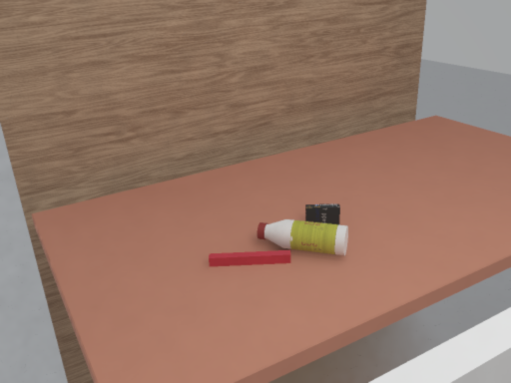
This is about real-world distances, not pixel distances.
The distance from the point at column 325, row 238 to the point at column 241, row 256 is 14.4 cm.
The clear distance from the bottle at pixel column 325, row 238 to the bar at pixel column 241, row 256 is 1.4 cm.
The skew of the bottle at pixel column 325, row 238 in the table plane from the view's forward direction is 72 deg.
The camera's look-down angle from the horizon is 25 deg.
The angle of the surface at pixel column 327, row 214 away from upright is 0 deg.
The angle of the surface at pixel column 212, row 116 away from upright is 0 deg.
